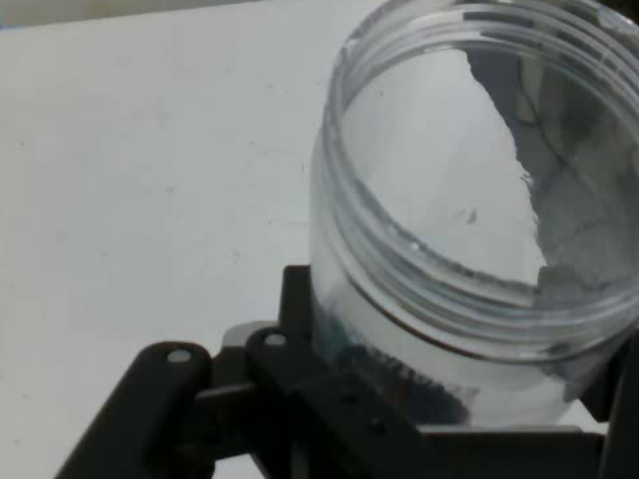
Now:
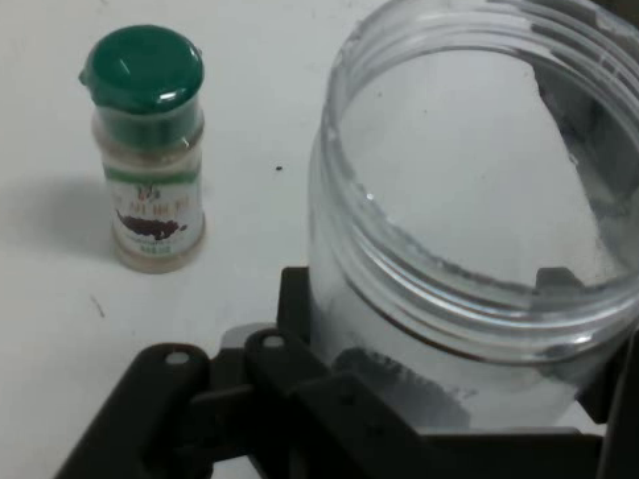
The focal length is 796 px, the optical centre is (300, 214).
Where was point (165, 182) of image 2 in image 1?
hidden
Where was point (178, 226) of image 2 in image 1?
hidden
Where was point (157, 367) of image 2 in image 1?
on the gripper
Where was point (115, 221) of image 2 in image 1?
hidden
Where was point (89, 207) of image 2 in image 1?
hidden
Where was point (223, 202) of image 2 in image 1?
hidden
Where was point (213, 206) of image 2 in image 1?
hidden
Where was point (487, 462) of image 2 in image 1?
on the gripper
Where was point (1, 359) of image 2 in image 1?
out of view
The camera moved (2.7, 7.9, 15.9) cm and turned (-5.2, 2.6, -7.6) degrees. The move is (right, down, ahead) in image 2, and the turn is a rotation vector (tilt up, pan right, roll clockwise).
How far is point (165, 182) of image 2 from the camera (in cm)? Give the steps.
Same point in image 1: hidden, so can't triangulate
Depth by eye ≈ 27.7 cm
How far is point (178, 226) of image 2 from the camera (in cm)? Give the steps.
Same point in image 1: hidden, so can't triangulate
Depth by eye ≈ 30.3 cm
